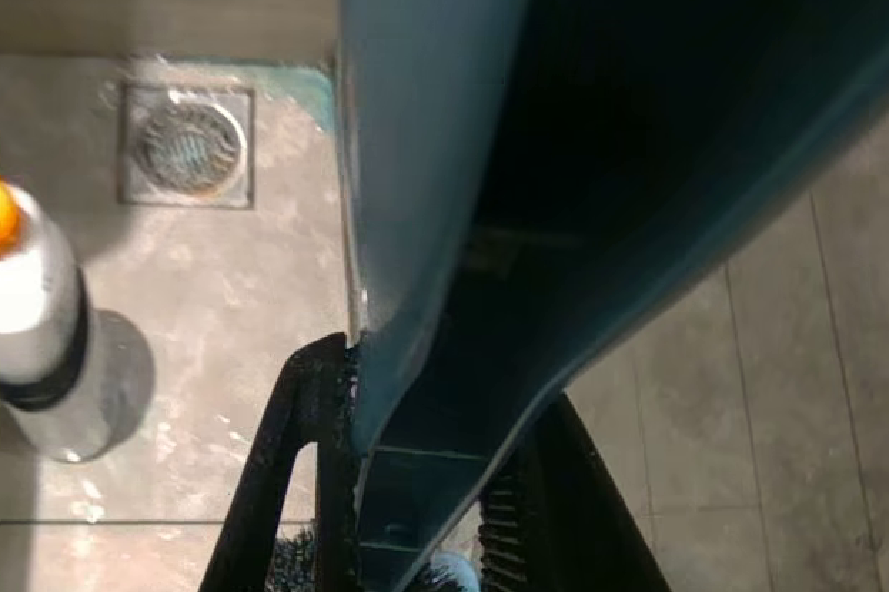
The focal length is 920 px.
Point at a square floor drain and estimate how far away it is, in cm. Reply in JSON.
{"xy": [184, 149], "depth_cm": 66.4}
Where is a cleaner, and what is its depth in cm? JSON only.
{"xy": [7, 270], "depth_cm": 38.8}
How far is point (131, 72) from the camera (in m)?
0.673
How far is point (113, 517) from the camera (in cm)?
59.4
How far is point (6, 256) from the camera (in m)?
0.384
